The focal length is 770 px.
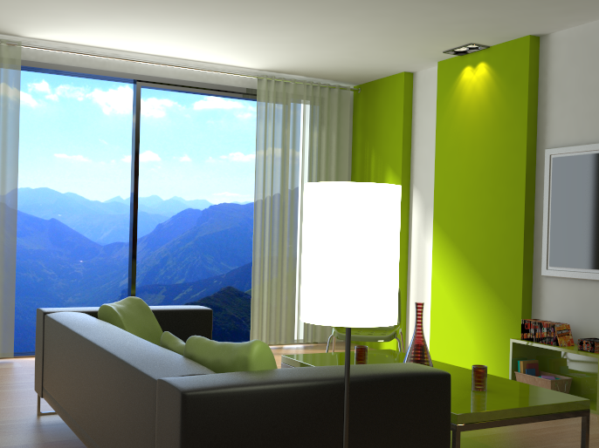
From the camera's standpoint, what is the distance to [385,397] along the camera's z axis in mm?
2595

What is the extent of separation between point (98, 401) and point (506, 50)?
4265mm

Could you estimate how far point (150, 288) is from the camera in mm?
13176

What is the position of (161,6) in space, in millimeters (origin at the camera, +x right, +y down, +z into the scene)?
(-943, -1494, 5361)

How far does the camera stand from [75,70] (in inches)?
263

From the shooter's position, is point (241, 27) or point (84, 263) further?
point (84, 263)

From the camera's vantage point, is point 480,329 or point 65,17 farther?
point 480,329

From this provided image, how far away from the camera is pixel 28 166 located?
489 inches

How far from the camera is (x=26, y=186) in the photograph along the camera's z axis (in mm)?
12412

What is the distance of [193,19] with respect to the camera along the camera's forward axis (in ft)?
18.6

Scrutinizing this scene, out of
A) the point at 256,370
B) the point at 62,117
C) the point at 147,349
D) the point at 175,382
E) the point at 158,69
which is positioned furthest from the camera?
the point at 62,117

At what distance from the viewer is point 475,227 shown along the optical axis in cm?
625

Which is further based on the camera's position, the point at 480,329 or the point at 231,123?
the point at 231,123

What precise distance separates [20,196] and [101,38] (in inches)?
266

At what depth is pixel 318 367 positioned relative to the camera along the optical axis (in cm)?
269

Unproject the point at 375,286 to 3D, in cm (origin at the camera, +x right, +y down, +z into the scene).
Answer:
(21, 17, 212)

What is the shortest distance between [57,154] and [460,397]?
10.3m

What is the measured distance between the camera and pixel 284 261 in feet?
24.6

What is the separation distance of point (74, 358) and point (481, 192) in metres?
3.72

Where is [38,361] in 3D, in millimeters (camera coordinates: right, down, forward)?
(-1482, 783, 4411)

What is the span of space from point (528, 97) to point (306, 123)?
2.46 m

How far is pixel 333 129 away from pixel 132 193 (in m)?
2.10

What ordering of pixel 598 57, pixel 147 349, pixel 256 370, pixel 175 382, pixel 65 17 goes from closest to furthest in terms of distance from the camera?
pixel 175 382, pixel 256 370, pixel 147 349, pixel 598 57, pixel 65 17
